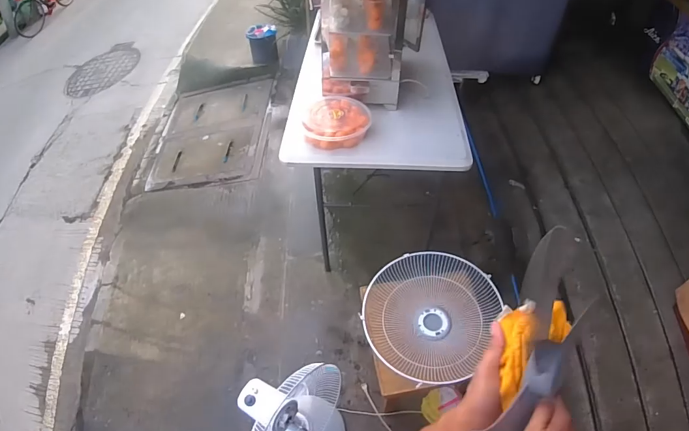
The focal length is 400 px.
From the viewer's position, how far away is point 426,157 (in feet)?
3.977

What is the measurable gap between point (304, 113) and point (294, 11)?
1591 mm

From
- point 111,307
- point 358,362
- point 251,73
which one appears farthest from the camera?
point 251,73

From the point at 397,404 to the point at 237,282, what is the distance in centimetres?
89.8

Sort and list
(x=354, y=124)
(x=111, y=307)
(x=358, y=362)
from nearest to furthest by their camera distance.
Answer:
(x=354, y=124) → (x=358, y=362) → (x=111, y=307)

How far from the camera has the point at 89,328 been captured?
1783mm

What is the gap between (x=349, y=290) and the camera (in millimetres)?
1700

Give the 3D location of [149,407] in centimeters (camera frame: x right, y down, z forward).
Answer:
(-85.6, 80.8, 143.7)

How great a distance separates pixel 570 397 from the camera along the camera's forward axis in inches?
50.29

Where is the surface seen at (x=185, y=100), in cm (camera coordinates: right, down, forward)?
(-128.1, -92.0, 294.3)

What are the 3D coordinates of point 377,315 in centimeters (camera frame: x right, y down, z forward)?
(9.4, 29.1, 114.5)

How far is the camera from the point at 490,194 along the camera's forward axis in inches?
77.24

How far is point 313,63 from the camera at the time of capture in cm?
151.8

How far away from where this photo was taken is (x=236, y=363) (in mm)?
1578

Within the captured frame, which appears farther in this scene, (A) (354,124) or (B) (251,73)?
(B) (251,73)

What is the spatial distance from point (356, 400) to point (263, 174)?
1334 millimetres

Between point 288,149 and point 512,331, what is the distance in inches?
36.49

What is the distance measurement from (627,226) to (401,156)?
1.330 metres

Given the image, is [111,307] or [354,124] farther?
[111,307]

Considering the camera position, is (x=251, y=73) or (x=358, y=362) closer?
(x=358, y=362)

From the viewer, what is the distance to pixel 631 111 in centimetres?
216.9

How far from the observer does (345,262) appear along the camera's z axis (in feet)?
5.919

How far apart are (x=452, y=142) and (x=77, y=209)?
2440mm
